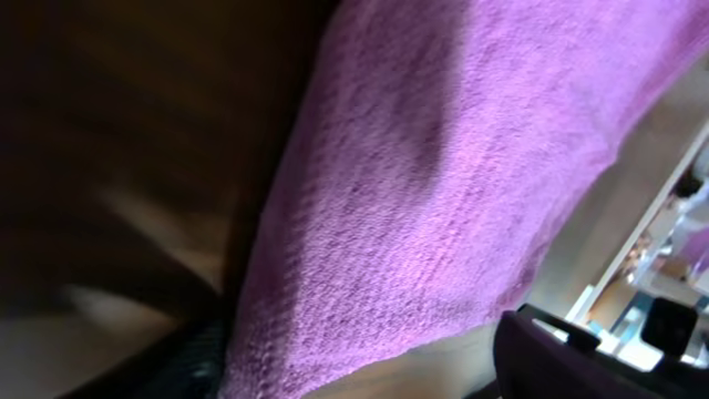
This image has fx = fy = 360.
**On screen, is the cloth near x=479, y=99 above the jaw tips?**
yes

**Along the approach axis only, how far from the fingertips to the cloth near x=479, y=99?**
roughly 0.055 m

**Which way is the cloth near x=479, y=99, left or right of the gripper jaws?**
right

